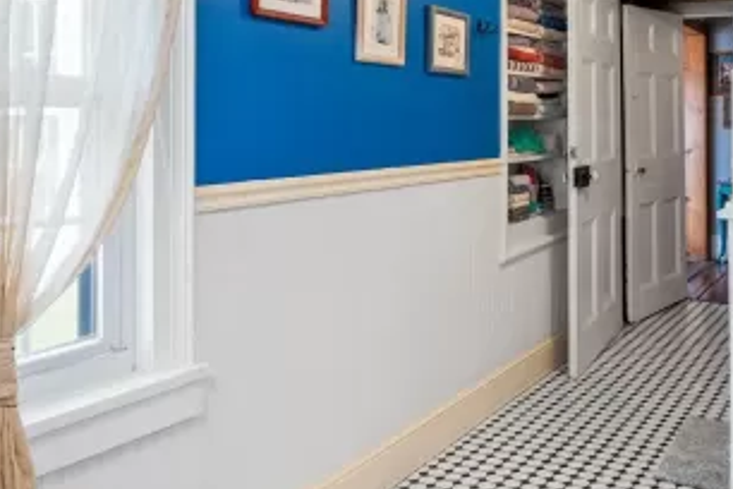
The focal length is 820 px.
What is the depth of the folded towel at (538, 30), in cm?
398.6
